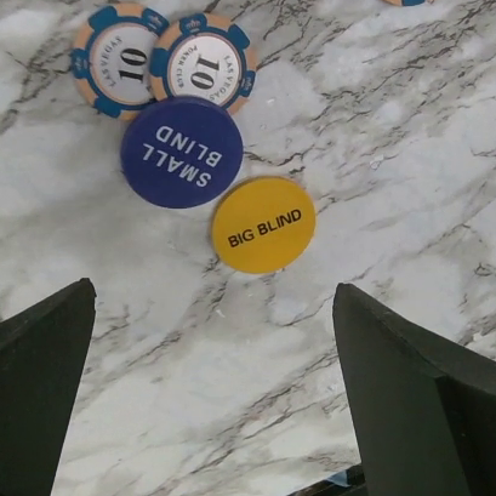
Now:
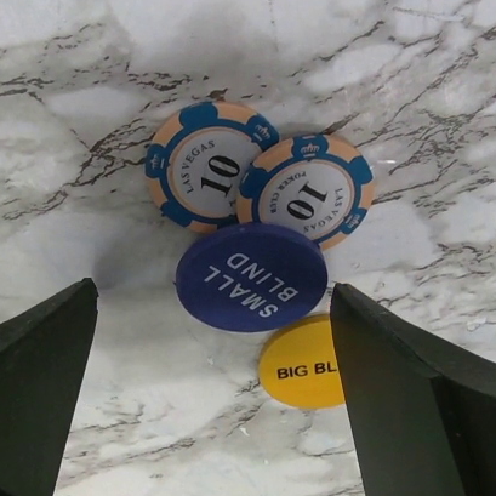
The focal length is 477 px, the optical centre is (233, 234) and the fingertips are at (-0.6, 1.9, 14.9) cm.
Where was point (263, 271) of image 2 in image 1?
[188, 139]
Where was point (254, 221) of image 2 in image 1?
[168, 97]
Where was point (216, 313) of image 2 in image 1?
[162, 192]
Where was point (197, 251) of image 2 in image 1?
[130, 132]
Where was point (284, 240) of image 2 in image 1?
[195, 106]
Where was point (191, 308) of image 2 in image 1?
[141, 191]
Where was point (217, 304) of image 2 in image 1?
[161, 182]
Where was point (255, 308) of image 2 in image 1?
[192, 179]
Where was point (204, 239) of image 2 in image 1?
[133, 121]
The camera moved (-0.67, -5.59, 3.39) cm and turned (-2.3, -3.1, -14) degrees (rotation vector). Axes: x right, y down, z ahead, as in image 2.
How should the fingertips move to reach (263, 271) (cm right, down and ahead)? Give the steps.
Same point in image 1: (188, 139)
Lens distortion: small
With the camera's turn undone = (188, 139) rotated by (2.3, 3.1, 14) degrees = (240, 114)
Parallax in y = 114 - 271 = -157 px
Pixels from centre = 114 - 234 = -120 px
Depth = (focal length * move down - pixels from centre * move ahead) / parallax = (477 * (-5.59) - (-120) * 3.39) / (-157) = (-2666.43 - (-406.8)) / (-157) = -2259.63 / (-157) = 14.4 cm
Right of the camera = (x - centre x) * depth / focal length = (263 - 233) * 14.4 / 477 = 0.9 cm
Down from the camera = (y - centre y) * depth / focal length = (271 - 234) * 14.4 / 477 = 1.1 cm
Offset = (right, down, depth) - fingertips = (0.9, 1.1, 14.4) - (-0.6, 1.9, 14.9) = (1.5, -0.8, -0.5) cm
Would the fingertips close on that exact spot? yes
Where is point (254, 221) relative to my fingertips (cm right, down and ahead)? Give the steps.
Same point in image 1: (168, 97)
Lens distortion: small
With the camera's turn undone = (168, 97) rotated by (2.3, 3.1, 14) degrees = (231, 68)
Parallax in y = 68 - 221 = -153 px
Pixels from centre = 68 - 234 = -166 px
Depth = (focal length * move down - pixels from centre * move ahead) / parallax = (477 * (-5.59) - (-166) * 3.39) / (-153) = (-2666.43 - (-562.74)) / (-153) = -2103.69 / (-153) = 13.7 cm
Right of the camera = (x - centre x) * depth / focal length = (254 - 233) * 13.7 / 477 = 0.6 cm
Down from the camera = (y - centre y) * depth / focal length = (221 - 234) * 13.7 / 477 = -0.4 cm
Offset = (right, down, depth) - fingertips = (0.6, -0.4, 13.7) - (-0.6, 1.9, 14.9) = (1.2, -2.3, -1.2) cm
Would the fingertips close on that exact spot? no
